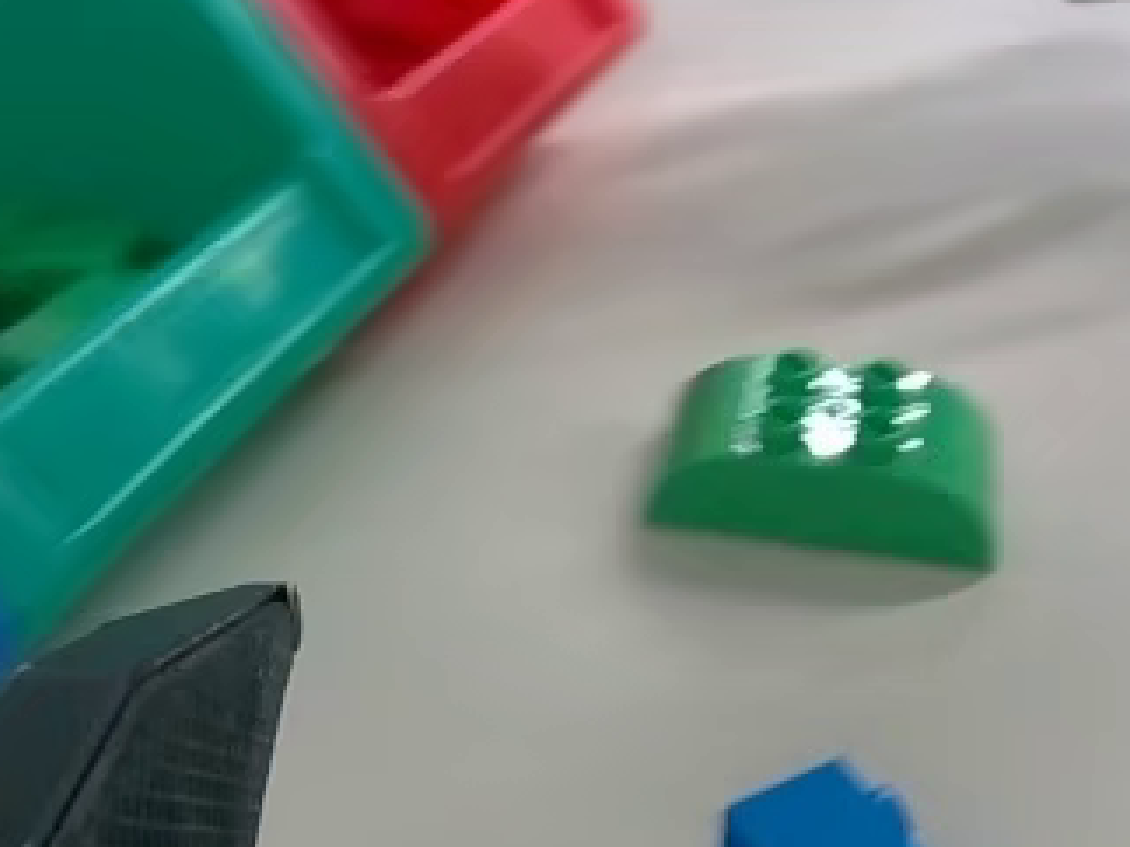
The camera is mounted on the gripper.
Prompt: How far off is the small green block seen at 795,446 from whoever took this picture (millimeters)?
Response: Roughly 244 mm from the viewpoint.

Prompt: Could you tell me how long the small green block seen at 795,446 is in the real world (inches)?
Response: Best guess, 2 in.

